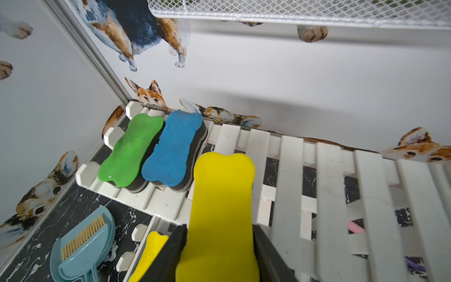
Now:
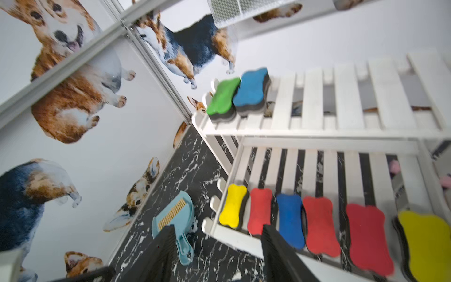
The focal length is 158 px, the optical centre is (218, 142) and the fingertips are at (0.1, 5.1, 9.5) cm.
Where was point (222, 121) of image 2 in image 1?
[126, 189]
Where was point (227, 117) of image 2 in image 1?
[132, 187]
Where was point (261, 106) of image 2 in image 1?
[181, 186]
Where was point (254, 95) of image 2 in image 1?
[173, 170]
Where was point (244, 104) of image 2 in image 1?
[157, 180]
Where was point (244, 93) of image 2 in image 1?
[160, 160]
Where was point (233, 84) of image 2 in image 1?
[152, 129]
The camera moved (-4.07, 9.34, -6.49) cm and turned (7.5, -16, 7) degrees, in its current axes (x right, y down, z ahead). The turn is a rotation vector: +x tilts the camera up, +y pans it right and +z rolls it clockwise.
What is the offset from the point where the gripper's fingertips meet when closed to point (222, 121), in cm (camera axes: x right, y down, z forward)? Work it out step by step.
Match in image 1: (126, 189)
Lens distortion: small
Corrected for the turn = (126, 189) rotated by (-7.5, 16, -7) degrees = (182, 214)
Shift in y = 214 − 121 = 93 px
Pixels from centre = 214 − 142 = 72 px
Depth = (focal length × move down − pixels from centre × move ahead) ÷ shift = (158 × 9.34 − 72 × (-6.49)) ÷ 93 = (1475.72 − (-467.28)) ÷ 93 = 1943 ÷ 93 = 20.9 cm
Right of the camera ≈ 0.5 cm
Down from the camera ≈ -2.6 cm
Offset = (right, down, depth) − fingertips = (0.5, -2.6, 20.9) − (0.1, 5.1, 9.5) = (0.4, -7.7, 11.4) cm
Between the fingers? no
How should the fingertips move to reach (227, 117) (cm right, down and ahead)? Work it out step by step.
Match in image 1: (132, 187)
Lens distortion: small
Corrected for the turn = (132, 187) rotated by (-7.5, 16, -7) degrees = (187, 212)
Shift in y = 212 − 117 = 95 px
Pixels from centre = 212 − 142 = 70 px
Depth = (focal length × move down − pixels from centre × move ahead) ÷ shift = (158 × 9.34 − 70 × (-6.49)) ÷ 95 = (1475.72 − (-454.3)) ÷ 95 = 1930.02 ÷ 95 = 20.3 cm
Right of the camera = (x − centre x) × depth ÷ focal length = (227 − 218) × 20.3 ÷ 158 = 1.2 cm
Down from the camera = (y − centre y) × depth ÷ focal length = (117 − 142) × 20.3 ÷ 158 = -3.2 cm
Offset = (right, down, depth) − fingertips = (1.2, -3.2, 20.3) − (0.1, 5.1, 9.5) = (1.1, -8.3, 10.8) cm
Between the fingers? no
